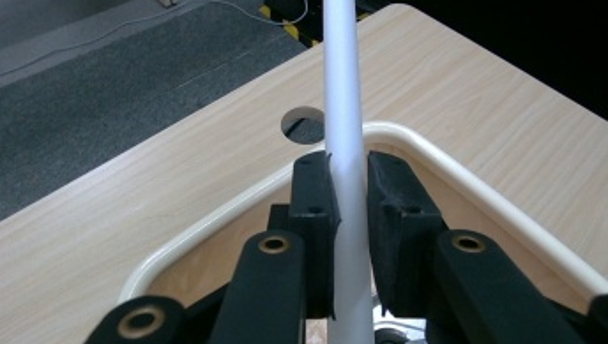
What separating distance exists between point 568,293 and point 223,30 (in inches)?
58.48

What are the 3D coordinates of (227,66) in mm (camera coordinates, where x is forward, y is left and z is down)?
(1350, 270, -374)

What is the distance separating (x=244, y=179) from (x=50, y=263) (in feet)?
0.531

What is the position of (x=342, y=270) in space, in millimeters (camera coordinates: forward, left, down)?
(93, -9, 24)

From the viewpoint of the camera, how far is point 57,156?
1.134 meters

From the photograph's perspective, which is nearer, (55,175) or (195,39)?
(55,175)

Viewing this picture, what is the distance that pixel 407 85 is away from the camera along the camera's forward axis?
0.415 metres

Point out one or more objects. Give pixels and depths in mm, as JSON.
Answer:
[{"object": "white stick", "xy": [342, 80], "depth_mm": 126}]

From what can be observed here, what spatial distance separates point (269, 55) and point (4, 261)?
1196 millimetres

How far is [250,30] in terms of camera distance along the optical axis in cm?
146.0

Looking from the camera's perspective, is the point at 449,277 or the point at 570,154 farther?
the point at 570,154

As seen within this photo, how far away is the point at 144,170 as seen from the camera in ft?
1.149

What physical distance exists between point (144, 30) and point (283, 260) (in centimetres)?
160.6

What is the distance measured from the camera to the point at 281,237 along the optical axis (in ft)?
0.245

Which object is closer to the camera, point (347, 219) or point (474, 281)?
point (474, 281)

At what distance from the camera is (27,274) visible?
297 millimetres

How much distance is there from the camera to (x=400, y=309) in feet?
0.266

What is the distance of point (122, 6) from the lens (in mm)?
1532
